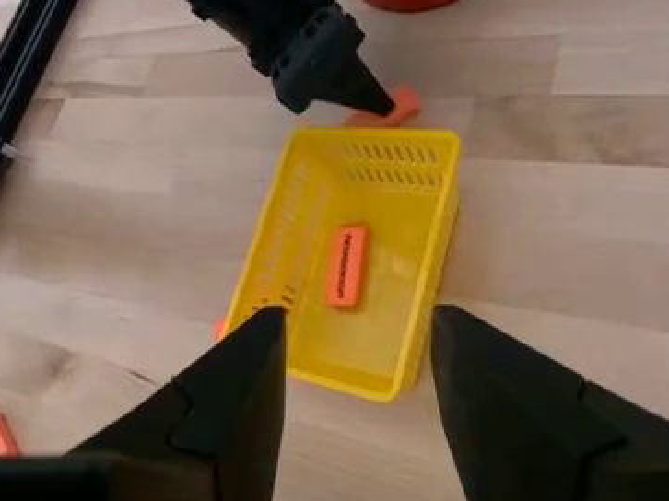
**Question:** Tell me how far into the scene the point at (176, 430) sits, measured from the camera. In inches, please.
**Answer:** 2.4

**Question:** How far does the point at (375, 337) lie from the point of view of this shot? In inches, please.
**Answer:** 14.7

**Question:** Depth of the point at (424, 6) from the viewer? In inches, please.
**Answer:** 17.6

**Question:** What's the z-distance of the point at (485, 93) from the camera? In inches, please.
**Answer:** 16.0

